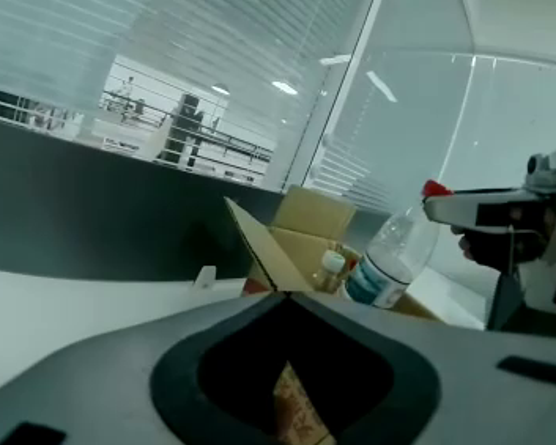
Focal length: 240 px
Estimate the camera's range to the spot at column 416, row 21. No need to be exact. Spell it out.
Answer: Sixty-four centimetres
If I drew a straight line from the spot at column 213, row 283 to the spot at column 416, row 21, how long would it be? No need to be exact. Spell it out.
Answer: One hundred sixteen centimetres
Which sits in front relative to the camera, the spot at column 155, row 244 or the spot at column 470, row 3?
Answer: The spot at column 155, row 244
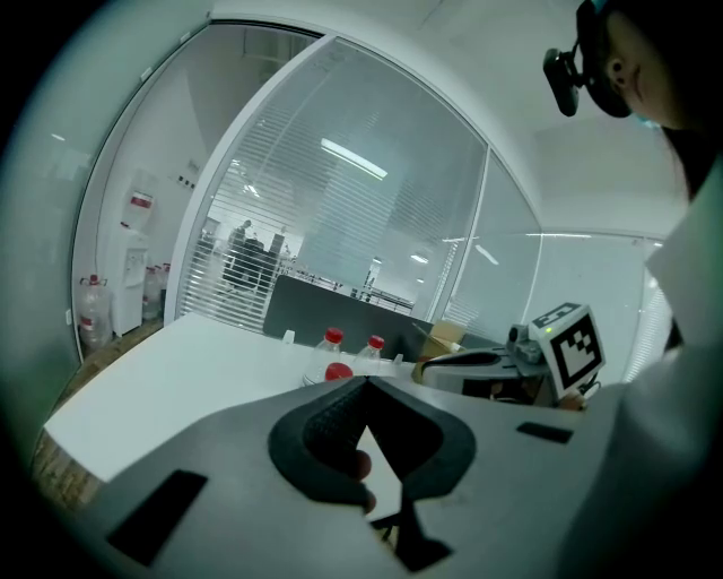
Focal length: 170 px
Estimate the camera's range to the spot at column 363, row 287. No need to be exact. Spell it out.
Answer: Seventy-eight centimetres
If I drew a straight line from the spot at column 363, row 212 to the spot at column 312, row 190, how long would it be? No need to be exact. Spell it out.
Answer: Twenty-three centimetres
Which sits in front relative to the camera, the spot at column 421, row 152 or the spot at column 312, row 190?
Answer: The spot at column 312, row 190
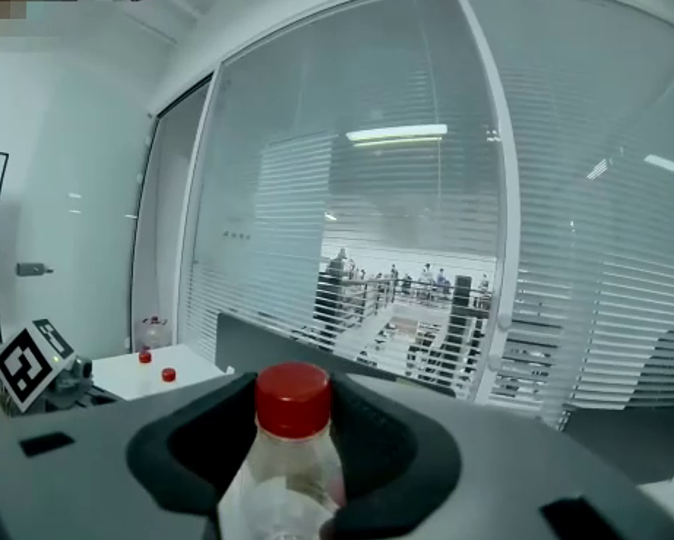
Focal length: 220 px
Estimate the camera's range to the spot at column 284, row 139. No need to be exact. Spell it out.
Answer: Seventy-three centimetres
If I drew a straight line from the spot at column 113, row 265 to the spot at column 174, row 212, how long would it be? No need to be exact. Spell it out.
Answer: Eighty-eight centimetres
Which sits in front relative to the camera, the spot at column 174, row 212 or the spot at column 325, row 294?
Answer: The spot at column 325, row 294
